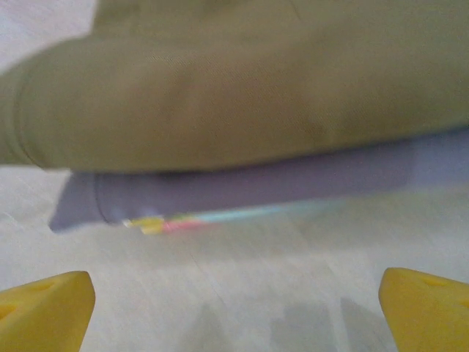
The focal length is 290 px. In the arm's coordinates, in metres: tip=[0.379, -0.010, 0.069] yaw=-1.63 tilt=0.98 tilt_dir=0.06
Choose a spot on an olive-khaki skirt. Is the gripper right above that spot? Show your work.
Olive-khaki skirt: pixel (242, 95)
Spot straight below the gripper: (255, 303)
Error right in the picture ≈ 0.008 m, ignoring height (the point only appears left of the landing spot because of the viewpoint)
Error up in the picture ≈ 0.053 m
Picture right, in the arm's axes = (cos(yaw), sin(yaw)) = (cos(-1.63), sin(-1.63)) = (-0.059, -0.998)
Picture up, in the arm's axes = (-sin(yaw), cos(yaw)) = (0.998, -0.059)
Move = error right · picture right + error up · picture up = 0.008 · (-0.059, -0.998) + 0.053 · (0.998, -0.059) = (0.052, -0.011) m
Target = tip + move = (0.379, -0.010) + (0.052, -0.011) = (0.431, -0.021) m
Distance to move = √(0.052² + (-0.011)²) = 0.053 m
Lined up (within 0.02 m)? 0.053 ≥ 0.02, so no
